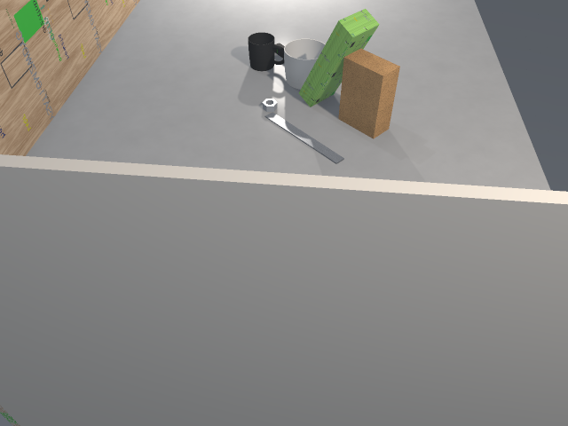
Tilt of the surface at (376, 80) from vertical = 0 deg
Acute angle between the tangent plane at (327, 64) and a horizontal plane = 90 deg
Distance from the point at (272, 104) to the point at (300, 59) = 13.5 centimetres
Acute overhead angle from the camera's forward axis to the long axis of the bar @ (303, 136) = 42 deg
